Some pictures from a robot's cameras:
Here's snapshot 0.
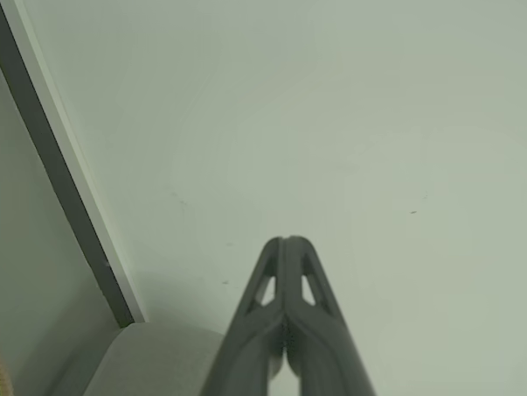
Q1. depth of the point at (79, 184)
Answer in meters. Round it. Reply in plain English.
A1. About 0.71 m from the camera.

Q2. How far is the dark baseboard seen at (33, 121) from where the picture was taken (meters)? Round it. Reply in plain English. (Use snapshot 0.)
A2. It's 0.67 m away.

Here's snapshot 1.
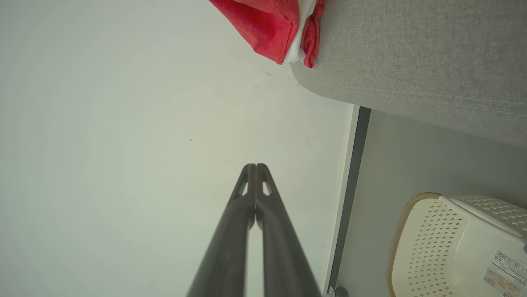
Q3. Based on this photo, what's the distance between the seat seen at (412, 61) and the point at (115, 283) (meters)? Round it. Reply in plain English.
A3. They're about 1.18 m apart.

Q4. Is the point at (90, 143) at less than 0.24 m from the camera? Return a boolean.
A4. False

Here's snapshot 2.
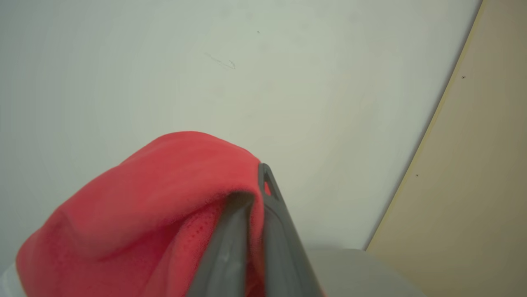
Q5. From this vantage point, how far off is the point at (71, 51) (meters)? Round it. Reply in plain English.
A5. Roughly 0.39 m.

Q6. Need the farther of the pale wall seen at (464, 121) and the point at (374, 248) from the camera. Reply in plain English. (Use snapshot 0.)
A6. It would be the point at (374, 248).

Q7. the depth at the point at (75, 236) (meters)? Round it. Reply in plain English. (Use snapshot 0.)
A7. The camera is 0.76 m from the point at (75, 236).

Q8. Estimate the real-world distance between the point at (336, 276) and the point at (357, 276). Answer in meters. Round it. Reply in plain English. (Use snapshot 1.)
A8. Just about 0.20 m.

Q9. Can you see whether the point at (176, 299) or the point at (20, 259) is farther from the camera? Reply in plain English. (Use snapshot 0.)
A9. The point at (176, 299) is the farther one.

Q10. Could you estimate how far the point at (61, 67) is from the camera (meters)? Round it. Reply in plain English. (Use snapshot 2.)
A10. Estimated at 0.39 m.

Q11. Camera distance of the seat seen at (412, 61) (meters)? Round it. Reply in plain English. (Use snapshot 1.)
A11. The seat seen at (412, 61) sits about 0.15 m away.

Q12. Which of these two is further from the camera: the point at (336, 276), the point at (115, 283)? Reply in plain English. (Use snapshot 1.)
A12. The point at (336, 276) is further away.

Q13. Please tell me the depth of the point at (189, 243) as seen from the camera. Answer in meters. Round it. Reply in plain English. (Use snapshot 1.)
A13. Roughly 0.81 m from the viewpoint.

